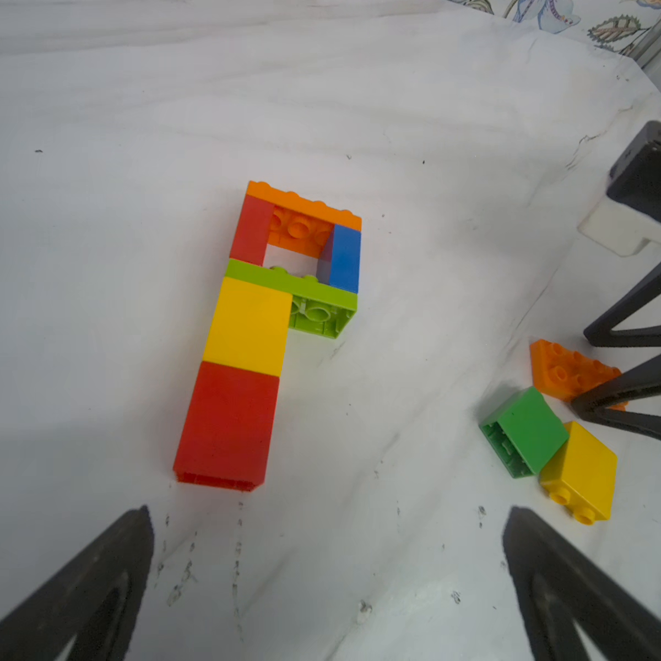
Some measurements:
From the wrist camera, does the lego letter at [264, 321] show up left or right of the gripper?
left

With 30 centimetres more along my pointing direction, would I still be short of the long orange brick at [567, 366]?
No.

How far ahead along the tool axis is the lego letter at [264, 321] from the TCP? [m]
0.078

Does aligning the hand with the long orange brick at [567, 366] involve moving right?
Yes.

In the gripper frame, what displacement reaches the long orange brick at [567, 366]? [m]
0.150 to the right, 0.041 down, 0.135 forward

